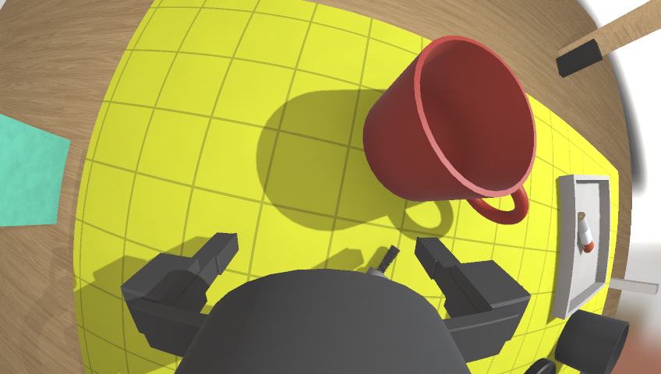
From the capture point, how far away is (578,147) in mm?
242

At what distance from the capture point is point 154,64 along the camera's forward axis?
0.156 metres

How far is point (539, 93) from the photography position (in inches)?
54.25

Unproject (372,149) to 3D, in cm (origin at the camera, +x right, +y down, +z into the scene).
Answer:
(2.8, -2.4, 16.4)

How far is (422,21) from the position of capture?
1219 millimetres

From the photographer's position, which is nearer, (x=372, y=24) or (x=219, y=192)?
(x=219, y=192)

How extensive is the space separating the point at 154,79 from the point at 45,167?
132.3cm

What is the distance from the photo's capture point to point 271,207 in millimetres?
166

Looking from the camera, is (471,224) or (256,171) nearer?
(256,171)

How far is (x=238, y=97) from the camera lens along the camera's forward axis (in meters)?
0.167

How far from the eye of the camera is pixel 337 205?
0.174 metres

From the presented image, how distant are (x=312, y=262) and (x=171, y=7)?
0.254 metres

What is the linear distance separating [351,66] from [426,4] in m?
1.611

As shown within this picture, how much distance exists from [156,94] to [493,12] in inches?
89.39

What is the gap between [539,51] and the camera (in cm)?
145.4

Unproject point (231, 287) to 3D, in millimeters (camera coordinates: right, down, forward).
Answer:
(-67, 68, 157)

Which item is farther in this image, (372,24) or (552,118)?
(552,118)
